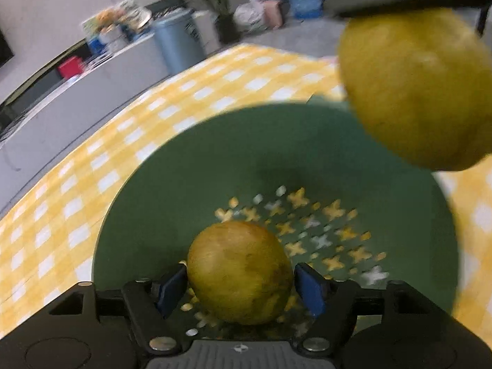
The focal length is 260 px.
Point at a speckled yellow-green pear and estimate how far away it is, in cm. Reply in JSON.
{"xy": [239, 272], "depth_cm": 11.7}
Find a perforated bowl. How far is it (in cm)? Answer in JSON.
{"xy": [156, 196], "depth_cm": 17.7}
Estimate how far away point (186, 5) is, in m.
1.46
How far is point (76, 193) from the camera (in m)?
0.31
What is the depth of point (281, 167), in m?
0.21
